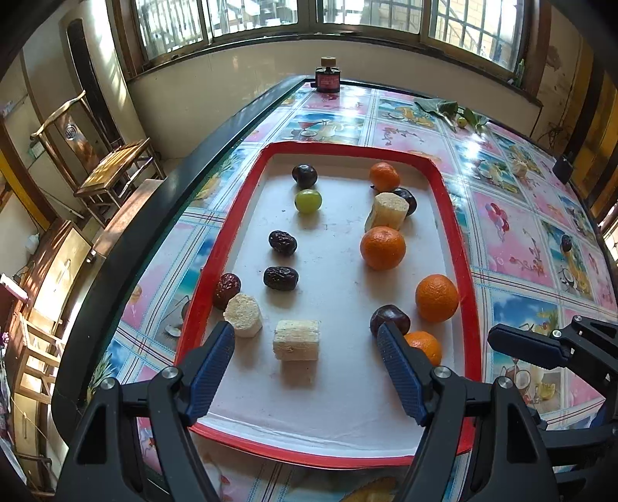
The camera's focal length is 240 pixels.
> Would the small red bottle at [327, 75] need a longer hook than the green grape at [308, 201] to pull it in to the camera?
yes
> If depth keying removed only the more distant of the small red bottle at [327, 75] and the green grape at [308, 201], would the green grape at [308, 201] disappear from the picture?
no
